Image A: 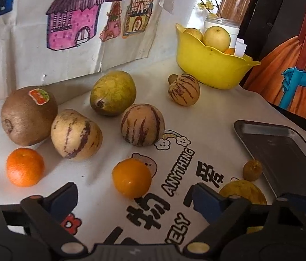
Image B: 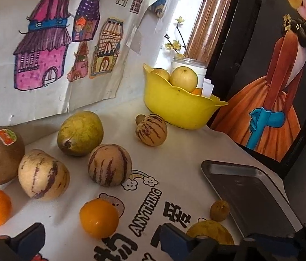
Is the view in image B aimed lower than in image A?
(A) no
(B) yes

(A) no

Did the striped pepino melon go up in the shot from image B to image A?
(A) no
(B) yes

(B) yes

